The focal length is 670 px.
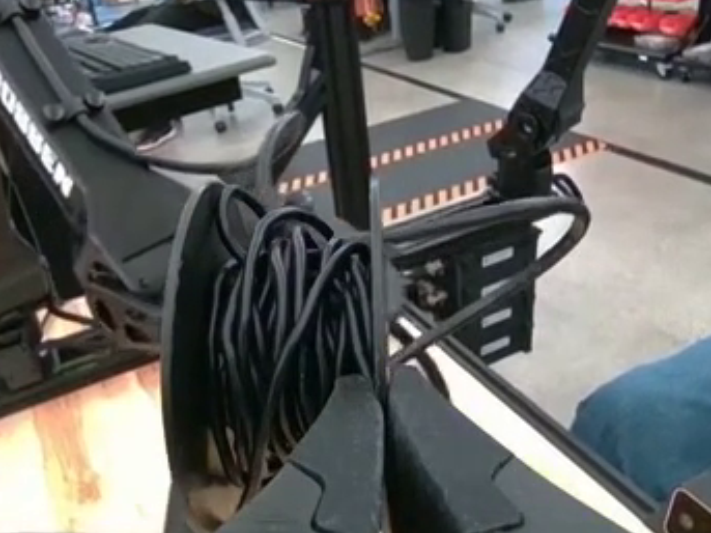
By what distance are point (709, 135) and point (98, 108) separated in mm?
3183

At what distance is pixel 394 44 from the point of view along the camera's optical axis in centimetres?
506.3

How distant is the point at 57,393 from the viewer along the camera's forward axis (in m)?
0.64

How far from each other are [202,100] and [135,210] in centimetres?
79.3

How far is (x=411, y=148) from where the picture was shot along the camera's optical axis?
3.23m

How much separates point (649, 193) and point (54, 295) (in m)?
2.47

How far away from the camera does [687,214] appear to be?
244.4 centimetres

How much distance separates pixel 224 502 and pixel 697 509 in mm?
366

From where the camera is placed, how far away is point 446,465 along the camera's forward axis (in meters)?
0.07

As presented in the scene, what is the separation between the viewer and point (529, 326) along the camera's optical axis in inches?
35.73

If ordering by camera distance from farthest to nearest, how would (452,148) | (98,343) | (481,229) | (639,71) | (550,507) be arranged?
(639,71), (452,148), (481,229), (98,343), (550,507)

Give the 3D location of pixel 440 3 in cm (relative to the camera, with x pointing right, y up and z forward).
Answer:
(57.1, 178.3, 463.6)

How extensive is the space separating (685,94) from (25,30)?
373.5cm

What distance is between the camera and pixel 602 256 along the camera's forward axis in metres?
2.25

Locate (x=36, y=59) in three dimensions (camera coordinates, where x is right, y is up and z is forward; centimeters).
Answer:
(-16.4, 10.7, 34.0)

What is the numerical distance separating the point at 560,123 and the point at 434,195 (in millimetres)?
1935

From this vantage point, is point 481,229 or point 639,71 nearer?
point 481,229

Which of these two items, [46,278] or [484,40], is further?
[484,40]

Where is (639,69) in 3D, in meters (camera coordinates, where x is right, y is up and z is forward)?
(1.614, 1.121, 3.932)

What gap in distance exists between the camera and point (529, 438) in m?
0.54

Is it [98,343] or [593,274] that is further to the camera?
[593,274]

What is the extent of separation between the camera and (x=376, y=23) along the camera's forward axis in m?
5.15

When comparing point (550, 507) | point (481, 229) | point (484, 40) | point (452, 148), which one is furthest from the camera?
point (484, 40)
